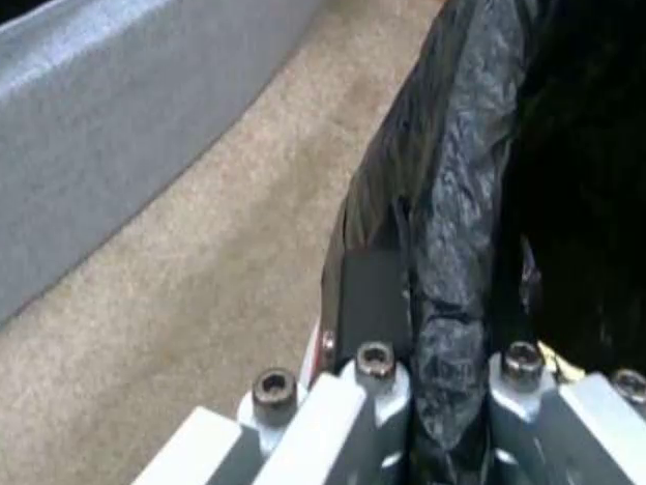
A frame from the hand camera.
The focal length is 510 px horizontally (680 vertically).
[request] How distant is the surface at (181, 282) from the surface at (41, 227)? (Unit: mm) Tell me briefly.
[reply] About 127 millimeters, straight-line.
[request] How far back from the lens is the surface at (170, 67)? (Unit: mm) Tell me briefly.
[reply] The depth is 494 millimeters.
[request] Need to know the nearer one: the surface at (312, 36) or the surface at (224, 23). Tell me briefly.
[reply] The surface at (224, 23) is in front.
